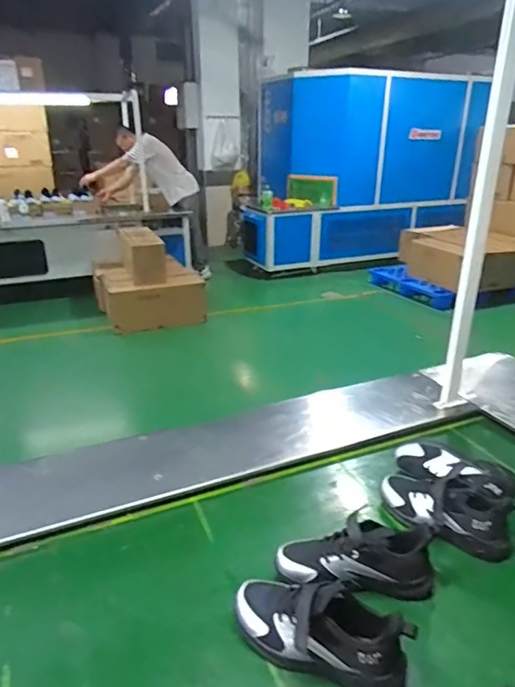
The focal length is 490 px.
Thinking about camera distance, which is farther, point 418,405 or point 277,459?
point 418,405

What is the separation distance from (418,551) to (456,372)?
1.789 feet

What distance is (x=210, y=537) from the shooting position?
866 millimetres

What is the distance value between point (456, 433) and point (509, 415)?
16.8cm

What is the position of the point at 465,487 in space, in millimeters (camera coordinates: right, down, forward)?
(360, 250, 848)

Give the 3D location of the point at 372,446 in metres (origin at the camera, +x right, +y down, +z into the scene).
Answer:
(0.258, 0.234, 1.106)

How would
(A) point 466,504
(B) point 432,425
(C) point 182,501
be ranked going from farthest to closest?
1. (B) point 432,425
2. (C) point 182,501
3. (A) point 466,504

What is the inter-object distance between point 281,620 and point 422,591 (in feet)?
0.764

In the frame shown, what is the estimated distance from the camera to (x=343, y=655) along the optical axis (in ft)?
2.017

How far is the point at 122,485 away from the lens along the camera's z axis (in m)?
1.052

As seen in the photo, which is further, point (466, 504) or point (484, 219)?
point (484, 219)

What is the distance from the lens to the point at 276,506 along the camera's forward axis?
3.057 feet

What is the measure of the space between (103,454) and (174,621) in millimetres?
409

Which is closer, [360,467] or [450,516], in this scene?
[450,516]

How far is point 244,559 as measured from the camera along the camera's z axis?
0.824 m

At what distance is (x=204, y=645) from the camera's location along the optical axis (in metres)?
0.695

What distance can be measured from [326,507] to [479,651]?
1.081ft

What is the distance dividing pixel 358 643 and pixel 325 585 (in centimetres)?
7.7

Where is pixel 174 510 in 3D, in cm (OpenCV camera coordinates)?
(-15.7, 31.6, 92.3)

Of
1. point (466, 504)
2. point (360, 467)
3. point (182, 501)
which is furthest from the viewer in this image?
point (360, 467)

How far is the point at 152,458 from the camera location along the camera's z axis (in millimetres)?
1070

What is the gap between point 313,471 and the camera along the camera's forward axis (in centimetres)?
103.2

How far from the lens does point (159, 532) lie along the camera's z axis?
87.9cm
